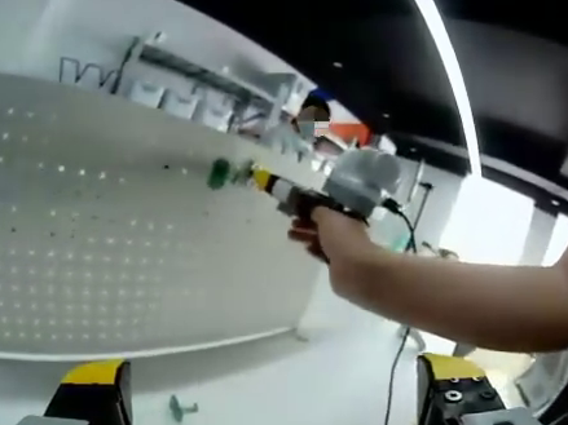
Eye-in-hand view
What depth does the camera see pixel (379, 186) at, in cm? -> The depth is 27.6 cm.
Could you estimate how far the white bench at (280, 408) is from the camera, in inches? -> Approximately 14.3 in.
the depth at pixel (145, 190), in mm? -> About 303 mm from the camera.
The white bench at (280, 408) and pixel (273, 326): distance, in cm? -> Around 23.0 cm, point to point.
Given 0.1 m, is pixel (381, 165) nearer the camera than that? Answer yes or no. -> no
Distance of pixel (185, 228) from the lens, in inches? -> The depth is 14.1 in.
